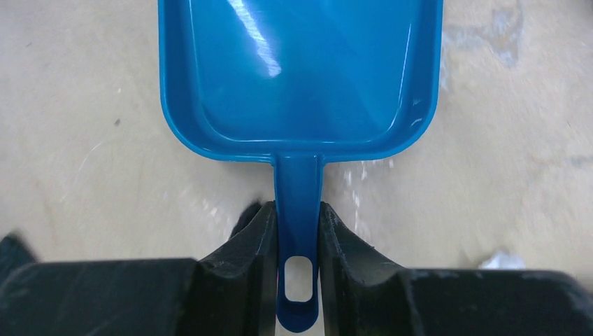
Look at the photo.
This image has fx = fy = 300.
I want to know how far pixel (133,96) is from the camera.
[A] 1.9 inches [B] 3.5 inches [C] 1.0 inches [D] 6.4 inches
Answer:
[D]
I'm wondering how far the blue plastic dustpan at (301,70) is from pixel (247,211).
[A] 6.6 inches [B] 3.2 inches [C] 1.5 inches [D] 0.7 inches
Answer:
[B]
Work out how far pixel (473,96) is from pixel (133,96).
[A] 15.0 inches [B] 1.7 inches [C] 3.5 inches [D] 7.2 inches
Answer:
[D]
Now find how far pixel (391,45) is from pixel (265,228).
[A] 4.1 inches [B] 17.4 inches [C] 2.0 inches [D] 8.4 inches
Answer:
[A]
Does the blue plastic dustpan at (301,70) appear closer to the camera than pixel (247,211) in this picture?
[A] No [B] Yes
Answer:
[B]
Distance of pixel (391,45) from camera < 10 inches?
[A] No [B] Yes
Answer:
[B]
